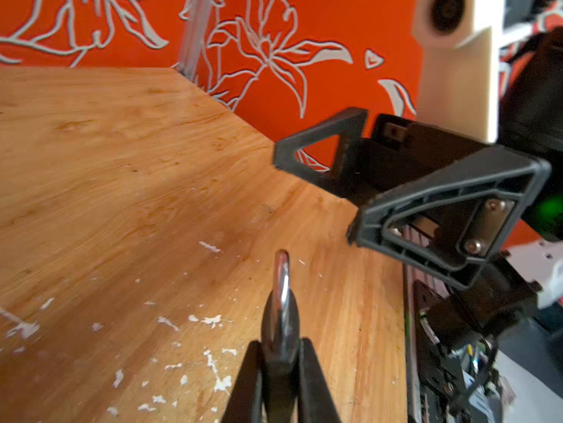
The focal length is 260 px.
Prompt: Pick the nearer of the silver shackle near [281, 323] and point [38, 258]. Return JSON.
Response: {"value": "silver shackle near [281, 323]"}

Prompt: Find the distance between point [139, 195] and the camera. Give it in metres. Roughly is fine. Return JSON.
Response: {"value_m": 0.33}

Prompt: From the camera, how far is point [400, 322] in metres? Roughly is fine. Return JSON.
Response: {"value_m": 0.40}

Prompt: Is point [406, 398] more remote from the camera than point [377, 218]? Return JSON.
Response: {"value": true}

